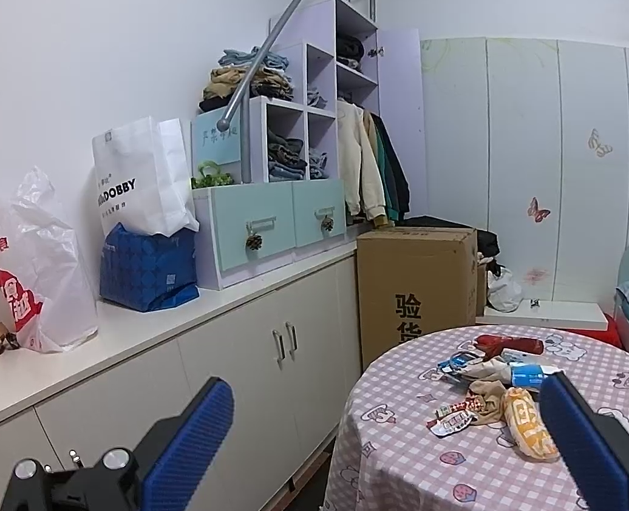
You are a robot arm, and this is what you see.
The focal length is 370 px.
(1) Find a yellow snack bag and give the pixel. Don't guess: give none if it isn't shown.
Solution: [527, 423]
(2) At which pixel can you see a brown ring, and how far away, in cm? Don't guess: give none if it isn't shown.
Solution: none
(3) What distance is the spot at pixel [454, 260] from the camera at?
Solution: 129.7 cm
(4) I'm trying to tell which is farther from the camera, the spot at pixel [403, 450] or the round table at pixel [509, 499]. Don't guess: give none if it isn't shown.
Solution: the spot at pixel [403, 450]
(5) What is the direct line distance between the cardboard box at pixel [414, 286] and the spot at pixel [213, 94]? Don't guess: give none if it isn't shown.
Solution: 107.3 cm
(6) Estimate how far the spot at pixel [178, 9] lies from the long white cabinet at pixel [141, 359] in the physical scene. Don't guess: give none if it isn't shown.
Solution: 128.3 cm
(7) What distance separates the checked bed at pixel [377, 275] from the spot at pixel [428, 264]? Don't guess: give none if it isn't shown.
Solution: none
